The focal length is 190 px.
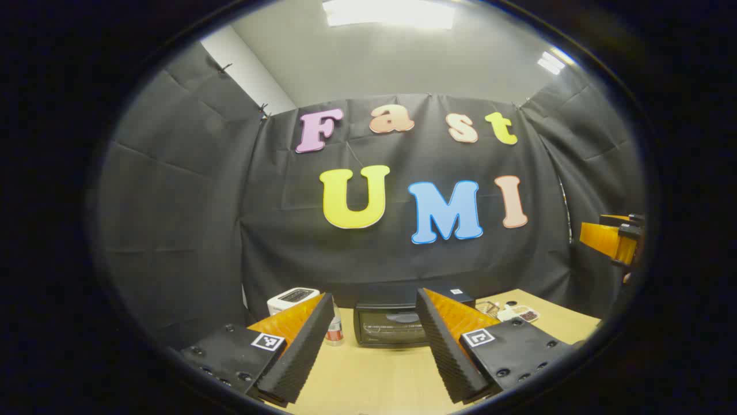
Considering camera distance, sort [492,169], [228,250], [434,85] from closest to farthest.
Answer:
[228,250] → [492,169] → [434,85]

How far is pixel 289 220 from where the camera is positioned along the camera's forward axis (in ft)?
2.902

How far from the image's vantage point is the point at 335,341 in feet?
1.490

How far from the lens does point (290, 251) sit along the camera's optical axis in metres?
0.857

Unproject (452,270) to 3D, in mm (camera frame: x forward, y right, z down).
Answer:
(766, 397, 311)

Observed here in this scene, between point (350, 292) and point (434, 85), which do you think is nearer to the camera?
point (350, 292)

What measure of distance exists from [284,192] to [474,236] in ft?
3.351

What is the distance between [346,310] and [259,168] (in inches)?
41.06

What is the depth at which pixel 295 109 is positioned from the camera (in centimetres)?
108.6

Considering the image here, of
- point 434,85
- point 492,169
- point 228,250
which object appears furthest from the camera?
point 434,85

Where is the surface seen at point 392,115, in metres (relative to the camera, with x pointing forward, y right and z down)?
(0.984, 0.149, -0.676)

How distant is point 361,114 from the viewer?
1004mm

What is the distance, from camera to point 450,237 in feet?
2.618

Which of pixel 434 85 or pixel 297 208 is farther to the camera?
pixel 434 85

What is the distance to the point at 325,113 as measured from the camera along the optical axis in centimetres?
104.1

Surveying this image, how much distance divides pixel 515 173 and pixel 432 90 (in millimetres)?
1795

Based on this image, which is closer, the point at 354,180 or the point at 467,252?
the point at 467,252

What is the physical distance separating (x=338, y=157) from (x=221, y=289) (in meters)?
1.014

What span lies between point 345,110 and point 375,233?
89.6 cm

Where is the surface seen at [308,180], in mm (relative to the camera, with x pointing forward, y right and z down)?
(938, -321, -196)

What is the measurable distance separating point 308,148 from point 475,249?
3.633 feet

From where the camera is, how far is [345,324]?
637 millimetres

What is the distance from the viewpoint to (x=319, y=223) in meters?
0.868
